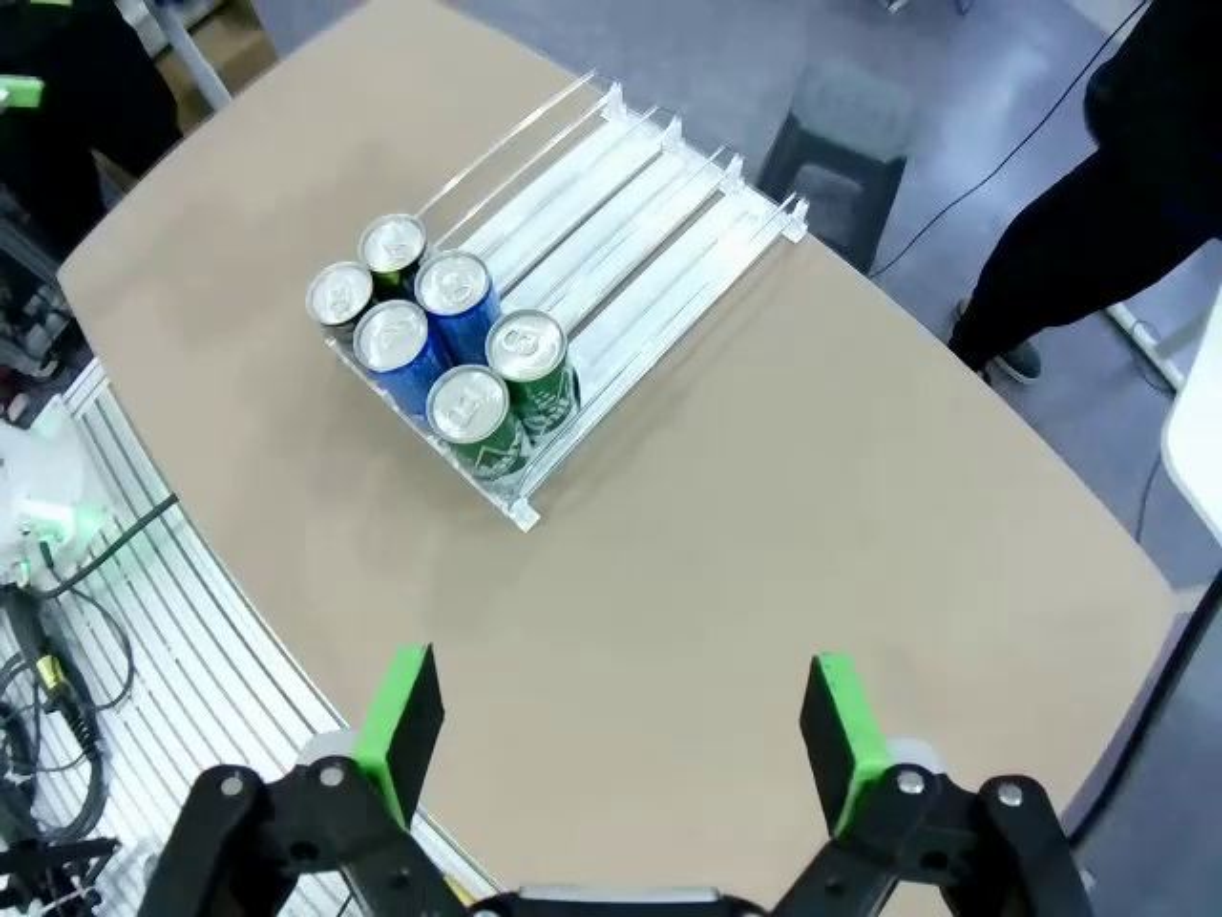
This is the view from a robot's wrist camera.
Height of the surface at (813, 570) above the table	0 millimetres
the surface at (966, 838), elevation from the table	436 millimetres
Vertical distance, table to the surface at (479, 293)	138 millimetres
